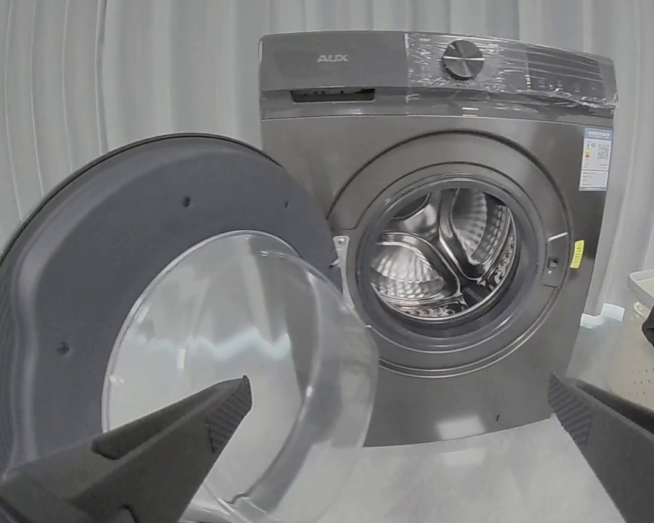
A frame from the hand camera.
Report the depth value at point (640,188). Use inches. Reply in plain English.
Answer:
Estimated at 30.2 inches.
Report the depth value at the washing machine @ (440,220). Use inches. Reply in plain English.
Answer:
30.4 inches from the camera.
How far away does point (412,89) sit from the point where this was shot, in inches? Reply in plain English.
Answer:
15.5 inches from the camera.
Can you see whether the door @ (175,327) or point (394,6) is farther from the camera? Reply in plain English.
Answer:
Point (394,6), by depth.
